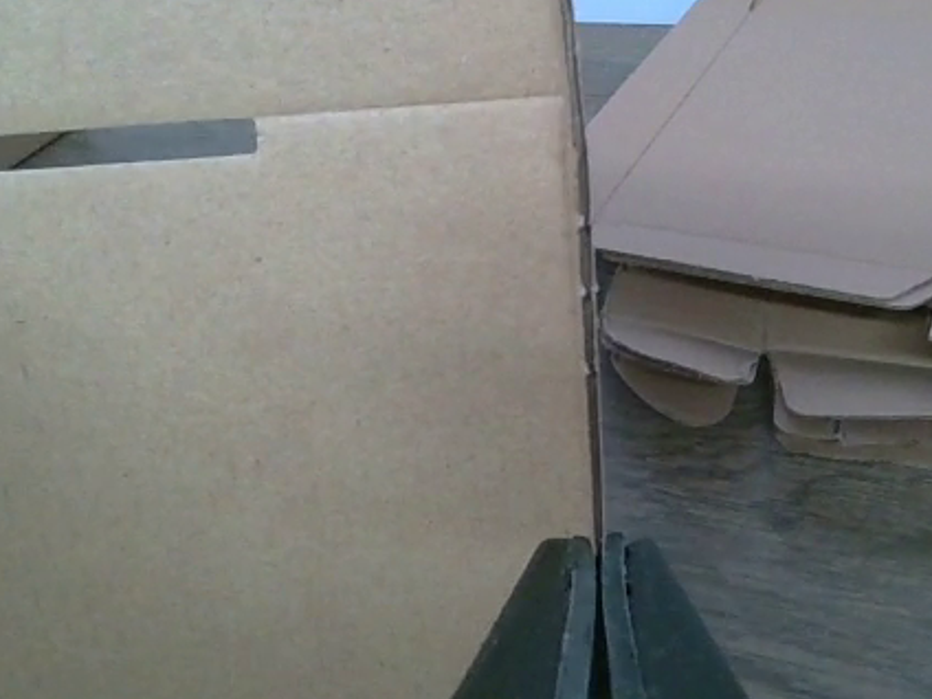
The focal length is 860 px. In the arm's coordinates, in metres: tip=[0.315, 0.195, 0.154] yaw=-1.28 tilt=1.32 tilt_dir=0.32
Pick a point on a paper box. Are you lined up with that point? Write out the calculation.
Paper box: pixel (161, 442)
Where the gripper would land if lowered vertically: (594, 593)
Gap right in the image ~ -0.064 m
Gap up in the image ~ 0.029 m
Image right, in the arm's axes = (cos(yaw), sin(yaw)) = (cos(-1.28), sin(-1.28)) = (0.287, -0.958)
Image up, in the arm's axes = (-sin(yaw), cos(yaw)) = (0.958, 0.287)
Move = gap right * image right + gap up * image up = -0.064 * (0.287, -0.958) + 0.029 * (0.958, 0.287) = (0.009, 0.070) m
New position = tip + move = (0.315, 0.195) + (0.009, 0.070) = (0.324, 0.265) m
Length of the move = sqrt(0.009**2 + 0.070**2) = 0.071 m
Lined up (within 0.02 m)? 0.071 >= 0.02, so no
